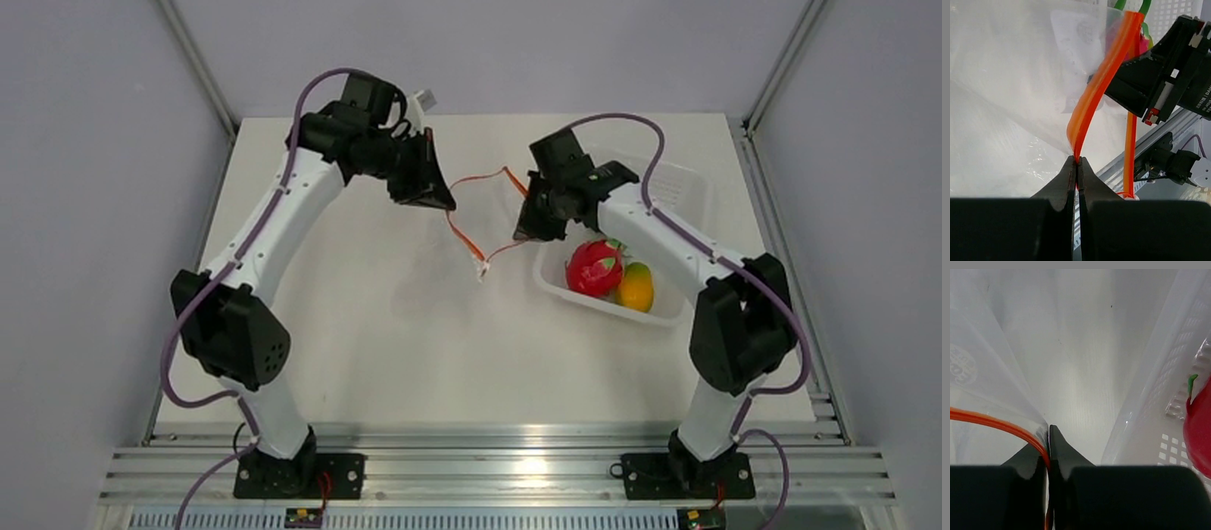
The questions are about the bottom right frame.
In camera coordinates, the pink-red fruit at 1207,432 has a depth of 15.7 centimetres.
To grasp the pink-red fruit at 1207,432, the jaws have to slide right.
